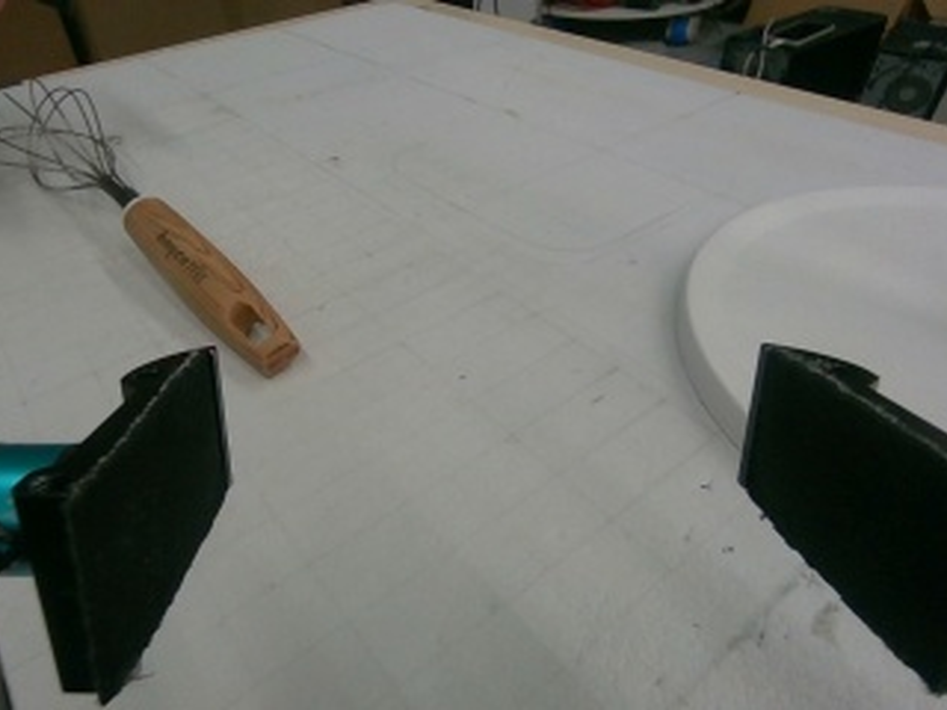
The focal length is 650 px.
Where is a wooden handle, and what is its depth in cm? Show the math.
Position in the image: (214, 288)
Endpoints: (190, 304), (229, 264)
Size in pixels = sqrt((229 - 190)**2 + (304 - 264)**2) = 56 px
Real size ~ 2.1 cm
Distance from the camera = focal length * real size / size in pixels = 650 * 2.1 / 56 = 24.4 cm
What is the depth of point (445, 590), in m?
0.160
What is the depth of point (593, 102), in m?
0.408
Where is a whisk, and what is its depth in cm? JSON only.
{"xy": [57, 146], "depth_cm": 40.2}
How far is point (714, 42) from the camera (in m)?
2.283
